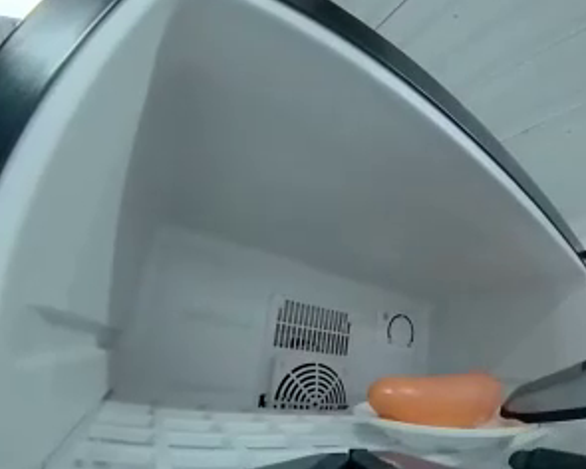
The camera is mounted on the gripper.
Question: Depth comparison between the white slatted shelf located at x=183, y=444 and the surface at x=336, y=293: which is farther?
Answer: The surface at x=336, y=293.

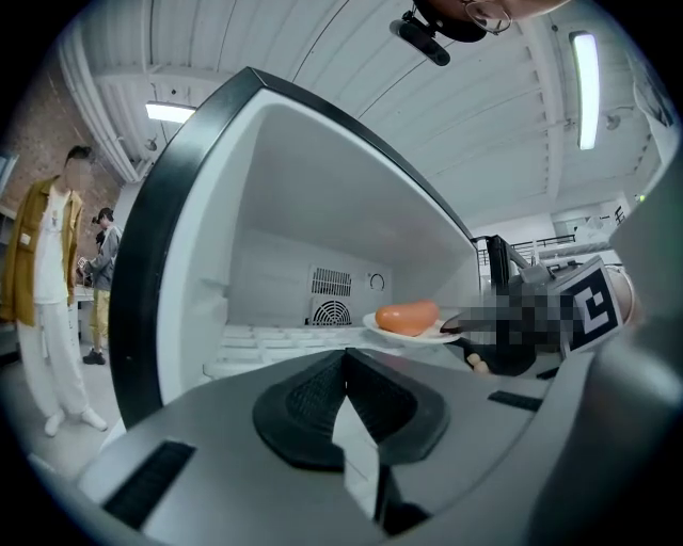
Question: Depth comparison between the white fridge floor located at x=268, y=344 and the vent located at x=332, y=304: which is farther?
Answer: The vent.

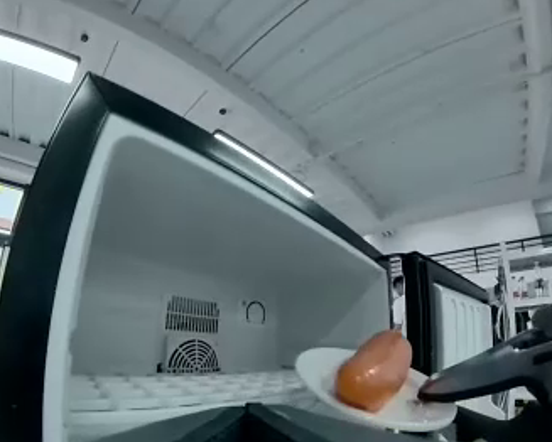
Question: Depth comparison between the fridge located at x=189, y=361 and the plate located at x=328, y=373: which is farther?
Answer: The fridge.

